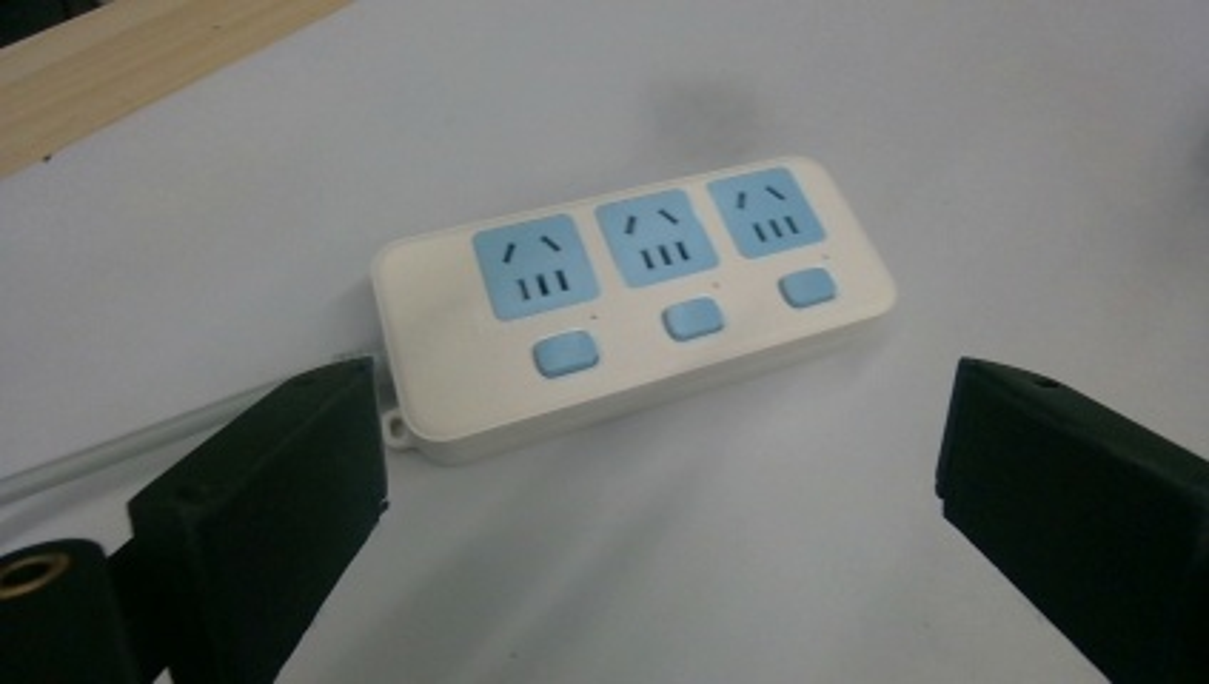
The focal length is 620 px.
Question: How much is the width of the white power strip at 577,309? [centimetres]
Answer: 7.3 cm

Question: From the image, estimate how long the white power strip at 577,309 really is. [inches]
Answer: 6.5 in

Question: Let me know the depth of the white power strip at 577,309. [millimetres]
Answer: 193 mm

